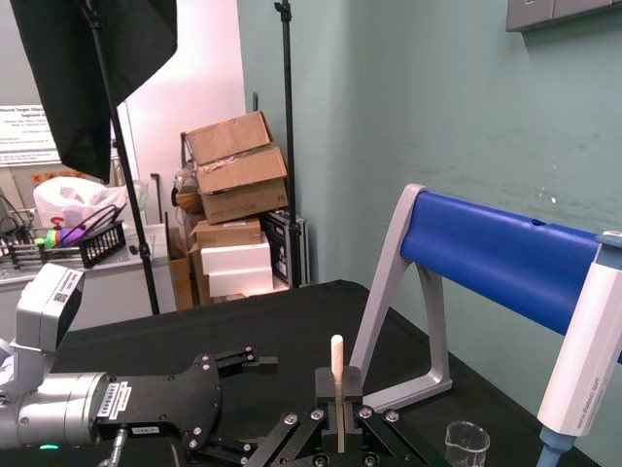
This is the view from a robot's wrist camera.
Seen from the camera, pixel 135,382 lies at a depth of 332 millimetres.
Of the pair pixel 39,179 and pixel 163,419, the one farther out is pixel 39,179.
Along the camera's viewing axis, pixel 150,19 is 1041 millimetres out.
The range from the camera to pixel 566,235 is 258 millimetres.
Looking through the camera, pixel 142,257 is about 1058 millimetres away.
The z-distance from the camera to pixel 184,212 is 2263 millimetres.
